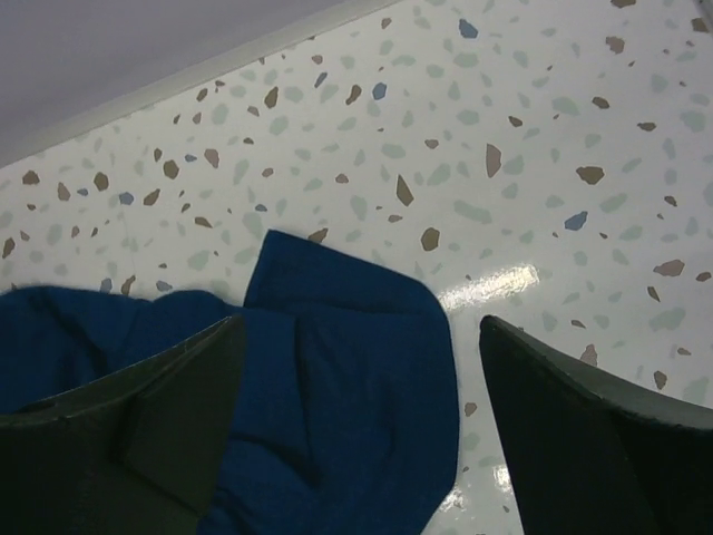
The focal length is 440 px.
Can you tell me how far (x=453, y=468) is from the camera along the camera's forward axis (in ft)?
1.038

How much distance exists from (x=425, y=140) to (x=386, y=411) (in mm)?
217

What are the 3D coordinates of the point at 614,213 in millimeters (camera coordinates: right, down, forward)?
(187, -46, 326)

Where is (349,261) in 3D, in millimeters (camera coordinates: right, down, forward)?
(-13, -10, 353)

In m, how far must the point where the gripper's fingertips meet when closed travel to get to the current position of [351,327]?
0.197

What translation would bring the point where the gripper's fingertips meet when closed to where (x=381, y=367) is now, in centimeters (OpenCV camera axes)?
(1.4, 5.3, 18.6)

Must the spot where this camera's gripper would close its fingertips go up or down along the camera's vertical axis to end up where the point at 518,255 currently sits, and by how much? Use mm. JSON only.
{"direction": "up", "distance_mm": 32}

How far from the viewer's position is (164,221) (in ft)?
1.267

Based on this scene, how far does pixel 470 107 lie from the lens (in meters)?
0.355

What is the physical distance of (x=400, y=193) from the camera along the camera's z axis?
13.97 inches

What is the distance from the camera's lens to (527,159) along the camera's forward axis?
0.342 m

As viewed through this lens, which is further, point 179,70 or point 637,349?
point 179,70

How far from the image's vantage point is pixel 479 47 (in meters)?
0.361

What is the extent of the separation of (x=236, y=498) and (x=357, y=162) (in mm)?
284

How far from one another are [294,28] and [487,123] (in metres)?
0.195

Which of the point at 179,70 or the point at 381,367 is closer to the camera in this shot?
the point at 381,367

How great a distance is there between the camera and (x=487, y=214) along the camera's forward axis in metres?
0.341

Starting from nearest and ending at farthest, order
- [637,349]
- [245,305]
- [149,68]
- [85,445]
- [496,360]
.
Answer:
[85,445]
[496,360]
[637,349]
[245,305]
[149,68]

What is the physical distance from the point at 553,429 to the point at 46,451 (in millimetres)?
91

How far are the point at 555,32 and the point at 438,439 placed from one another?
0.334 m

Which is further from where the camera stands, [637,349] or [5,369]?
[5,369]

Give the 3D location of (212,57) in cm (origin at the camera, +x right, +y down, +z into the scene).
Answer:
(-14.2, -20.1, 40.2)

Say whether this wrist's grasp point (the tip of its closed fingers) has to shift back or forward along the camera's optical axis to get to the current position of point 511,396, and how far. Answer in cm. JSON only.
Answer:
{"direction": "back", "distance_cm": 3.0}

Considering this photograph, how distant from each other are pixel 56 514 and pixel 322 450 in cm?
28.9

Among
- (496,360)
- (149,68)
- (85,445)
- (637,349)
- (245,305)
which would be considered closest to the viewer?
(85,445)

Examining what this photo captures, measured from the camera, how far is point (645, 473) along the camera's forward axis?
6.3 centimetres

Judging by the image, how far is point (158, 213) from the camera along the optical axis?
388mm
